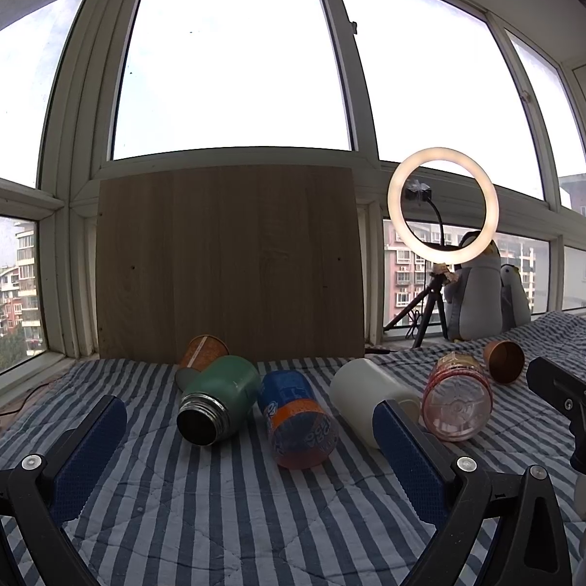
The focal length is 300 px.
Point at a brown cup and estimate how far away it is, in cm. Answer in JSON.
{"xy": [204, 350], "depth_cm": 43.7}
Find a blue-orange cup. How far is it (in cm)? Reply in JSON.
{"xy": [301, 433], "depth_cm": 24.4}
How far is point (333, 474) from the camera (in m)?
0.235
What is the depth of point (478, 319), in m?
0.575
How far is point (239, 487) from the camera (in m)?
0.226
